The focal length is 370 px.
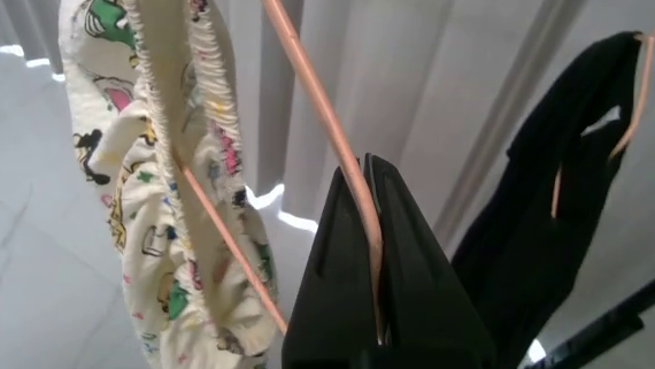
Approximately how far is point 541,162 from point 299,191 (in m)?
1.010

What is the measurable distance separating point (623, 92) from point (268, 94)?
0.971 meters

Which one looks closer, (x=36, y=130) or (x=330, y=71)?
(x=330, y=71)

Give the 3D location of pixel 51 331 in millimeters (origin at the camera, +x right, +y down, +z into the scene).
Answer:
(-758, 403, 1013)

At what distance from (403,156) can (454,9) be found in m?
0.402

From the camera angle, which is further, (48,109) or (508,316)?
(48,109)

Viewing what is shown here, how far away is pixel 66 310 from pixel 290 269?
0.657 metres

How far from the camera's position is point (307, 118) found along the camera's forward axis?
1.140m

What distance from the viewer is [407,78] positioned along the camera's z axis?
35.46 inches

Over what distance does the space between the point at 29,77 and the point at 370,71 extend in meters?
1.723

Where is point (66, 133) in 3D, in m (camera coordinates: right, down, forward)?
(-1.081, -0.209, 1.517)

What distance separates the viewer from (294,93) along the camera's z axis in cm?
110.5

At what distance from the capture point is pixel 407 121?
3.177ft

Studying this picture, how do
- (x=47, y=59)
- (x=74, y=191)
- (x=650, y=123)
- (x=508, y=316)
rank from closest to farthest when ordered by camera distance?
(x=508, y=316)
(x=650, y=123)
(x=74, y=191)
(x=47, y=59)

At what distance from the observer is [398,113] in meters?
0.969

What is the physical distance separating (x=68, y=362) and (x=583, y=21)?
140.5 centimetres

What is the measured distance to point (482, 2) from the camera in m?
0.724

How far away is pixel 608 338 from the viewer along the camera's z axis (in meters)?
0.502

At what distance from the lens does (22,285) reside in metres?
1.082

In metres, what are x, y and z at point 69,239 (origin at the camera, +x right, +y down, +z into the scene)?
(-0.844, 0.180, 1.206)

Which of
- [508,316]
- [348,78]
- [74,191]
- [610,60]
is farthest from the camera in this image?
[74,191]

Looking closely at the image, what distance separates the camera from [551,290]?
41.2cm

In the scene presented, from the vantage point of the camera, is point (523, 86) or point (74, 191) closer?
point (523, 86)
